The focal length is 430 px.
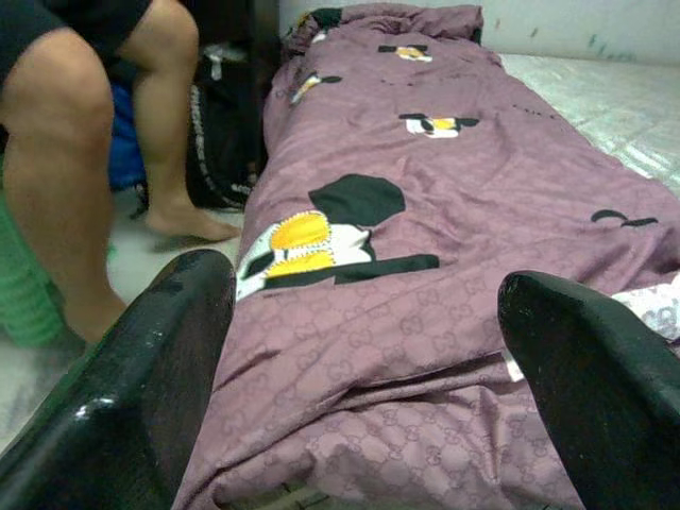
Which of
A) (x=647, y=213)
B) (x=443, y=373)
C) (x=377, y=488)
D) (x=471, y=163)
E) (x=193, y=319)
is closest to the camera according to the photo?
(x=193, y=319)

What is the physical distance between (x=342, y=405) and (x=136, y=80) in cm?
82.7

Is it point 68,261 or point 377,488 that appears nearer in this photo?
point 377,488

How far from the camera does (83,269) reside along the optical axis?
26.09 inches

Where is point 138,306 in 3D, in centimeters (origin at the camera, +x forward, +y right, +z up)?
(7.0, -3.3, -0.8)

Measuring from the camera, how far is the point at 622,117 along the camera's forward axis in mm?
916

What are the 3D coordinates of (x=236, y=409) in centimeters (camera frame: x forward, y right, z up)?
(26.7, -6.5, -9.6)

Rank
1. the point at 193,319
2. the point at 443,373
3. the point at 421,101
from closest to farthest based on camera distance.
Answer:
the point at 193,319
the point at 443,373
the point at 421,101

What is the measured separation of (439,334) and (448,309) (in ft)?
0.068

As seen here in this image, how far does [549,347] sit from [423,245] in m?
0.350

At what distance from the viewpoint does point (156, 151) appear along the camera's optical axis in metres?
0.915

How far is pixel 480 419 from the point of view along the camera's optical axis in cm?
26.9

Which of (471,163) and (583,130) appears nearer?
(471,163)

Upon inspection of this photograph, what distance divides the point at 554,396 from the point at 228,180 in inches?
47.95

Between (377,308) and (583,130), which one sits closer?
(377,308)

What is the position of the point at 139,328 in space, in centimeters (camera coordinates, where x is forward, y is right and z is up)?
(6.5, -3.0, -1.1)

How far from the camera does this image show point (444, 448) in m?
0.254

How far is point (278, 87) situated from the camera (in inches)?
48.53

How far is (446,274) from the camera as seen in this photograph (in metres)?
0.331

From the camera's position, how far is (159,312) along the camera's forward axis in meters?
0.069

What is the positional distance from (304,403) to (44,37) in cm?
53.1

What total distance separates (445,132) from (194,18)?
70.9 cm

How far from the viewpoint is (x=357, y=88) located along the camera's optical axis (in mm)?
851
